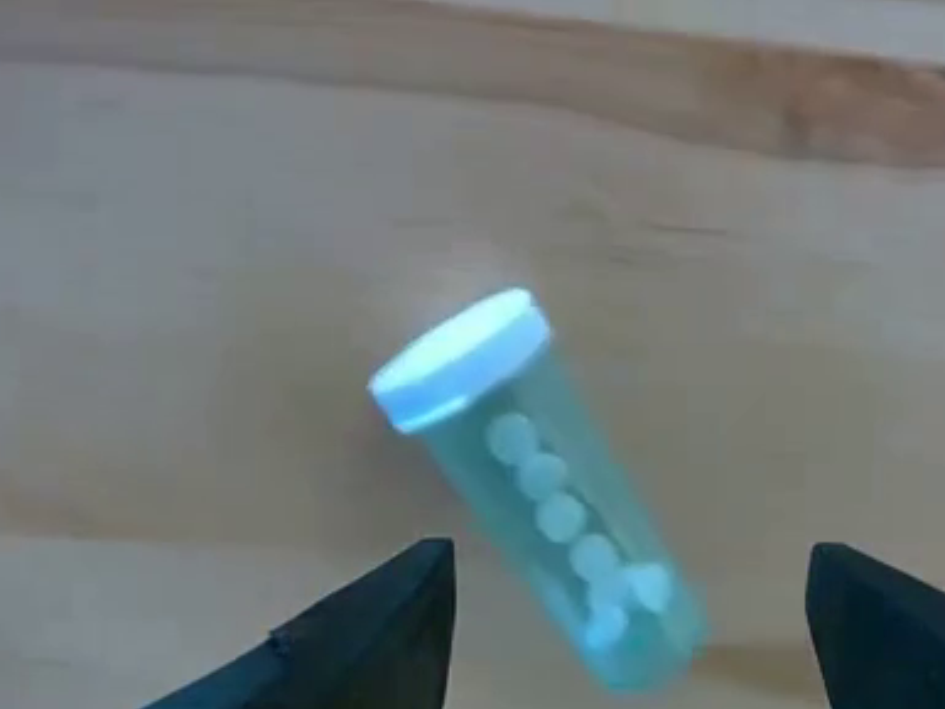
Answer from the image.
1. Reading the photo row by row from the top, which of the translucent green plastic bottle @ (573, 523) or the white cap @ (484, 344) would you reach first? Answer in JSON.
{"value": "the white cap"}
2. Scrolling through this picture from its lower end, which of the translucent green plastic bottle @ (573, 523) or the white cap @ (484, 344) do you come across first? Answer in JSON.
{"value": "the translucent green plastic bottle"}
